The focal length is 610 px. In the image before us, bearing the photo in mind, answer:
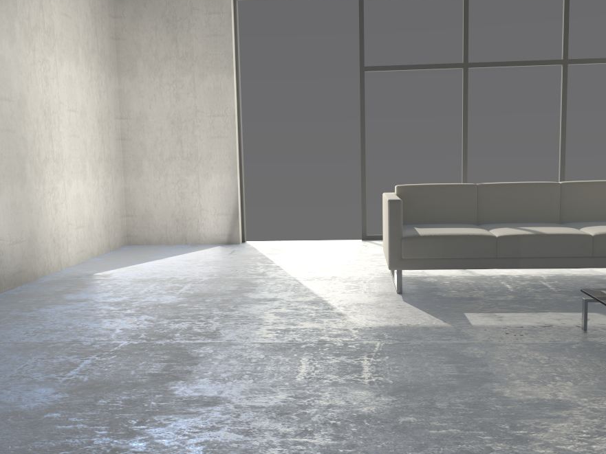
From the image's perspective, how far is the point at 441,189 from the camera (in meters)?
4.29

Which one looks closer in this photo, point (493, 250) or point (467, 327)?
point (467, 327)

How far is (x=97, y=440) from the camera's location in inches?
74.4

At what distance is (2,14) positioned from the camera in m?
4.21

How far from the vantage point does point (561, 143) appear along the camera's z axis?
606 centimetres

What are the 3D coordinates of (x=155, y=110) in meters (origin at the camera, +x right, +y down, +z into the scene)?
(-1.49, -1.18, 6.21)

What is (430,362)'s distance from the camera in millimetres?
2527

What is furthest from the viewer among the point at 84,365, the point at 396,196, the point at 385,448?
the point at 396,196

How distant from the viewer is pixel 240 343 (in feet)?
9.40

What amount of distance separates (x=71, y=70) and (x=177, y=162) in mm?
1406

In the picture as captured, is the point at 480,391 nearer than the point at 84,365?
Yes

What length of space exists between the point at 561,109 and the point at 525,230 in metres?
2.78

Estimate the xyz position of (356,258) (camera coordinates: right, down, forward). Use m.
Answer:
(0.46, 0.27, 5.20)

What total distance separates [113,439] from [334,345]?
1.17 m

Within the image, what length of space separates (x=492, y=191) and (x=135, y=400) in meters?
2.96

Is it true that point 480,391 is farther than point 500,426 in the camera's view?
Yes

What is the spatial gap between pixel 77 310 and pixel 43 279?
117 centimetres

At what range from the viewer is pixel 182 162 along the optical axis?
624cm

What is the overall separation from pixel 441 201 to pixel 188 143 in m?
2.95

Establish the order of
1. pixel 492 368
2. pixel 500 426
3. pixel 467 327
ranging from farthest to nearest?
1. pixel 467 327
2. pixel 492 368
3. pixel 500 426

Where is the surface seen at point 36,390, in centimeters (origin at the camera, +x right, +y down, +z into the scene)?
(-101, 62, 232)

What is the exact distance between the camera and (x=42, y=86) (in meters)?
4.74

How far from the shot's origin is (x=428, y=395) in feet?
7.13
